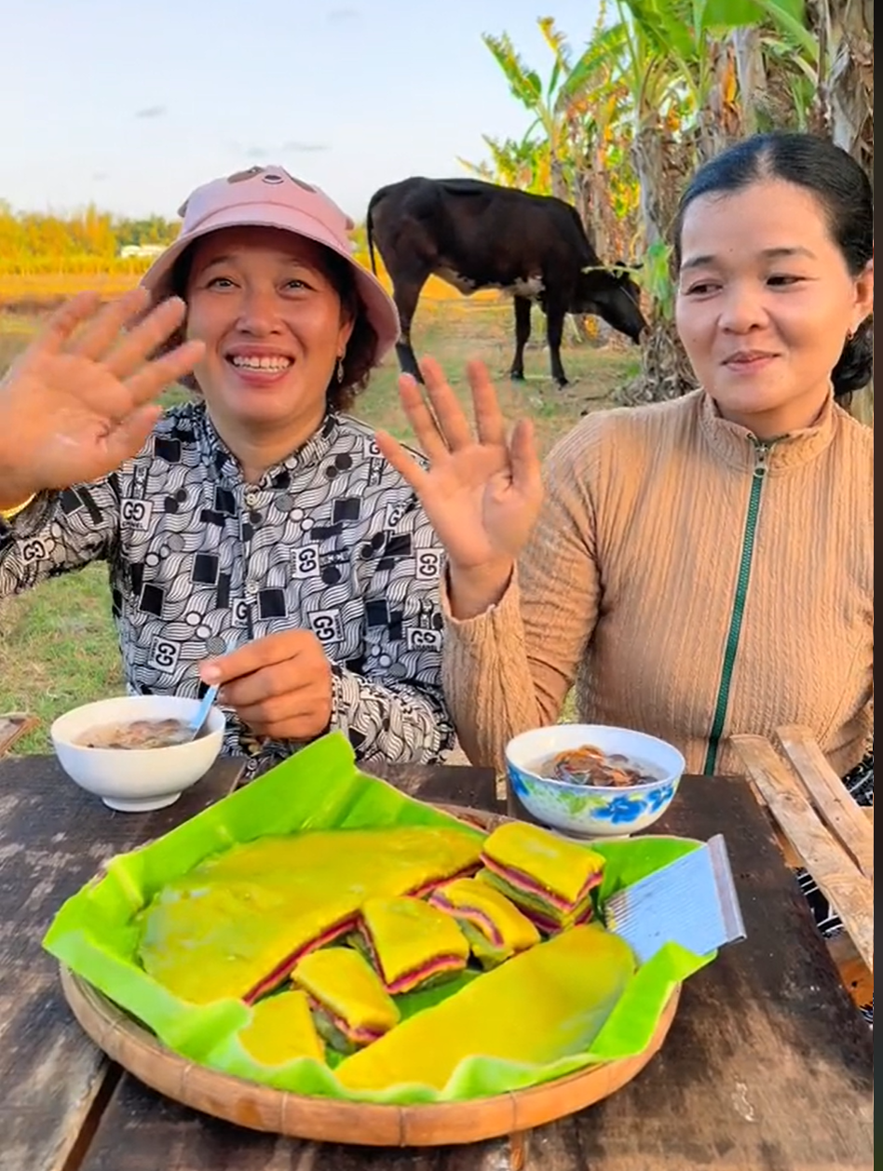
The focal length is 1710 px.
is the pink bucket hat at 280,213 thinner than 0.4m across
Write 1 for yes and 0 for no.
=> 1
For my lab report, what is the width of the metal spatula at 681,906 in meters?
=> 0.10m
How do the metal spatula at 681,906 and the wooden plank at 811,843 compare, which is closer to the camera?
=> The metal spatula
